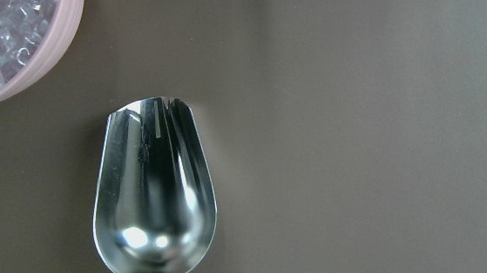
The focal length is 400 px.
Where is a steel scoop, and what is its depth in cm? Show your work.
Location: (155, 205)
Edge pixels: (96, 190), (216, 206)
Apparent span = sqrt((216 - 96)**2 + (206 - 190)**2) = 121 px
True span ~ 9.6 cm
Distance from the camera = focal length * true span / apparent span = 400 * 9.6 / 121 = 31.7 cm
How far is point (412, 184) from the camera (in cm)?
35.2
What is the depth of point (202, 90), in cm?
35.3
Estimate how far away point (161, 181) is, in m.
0.33
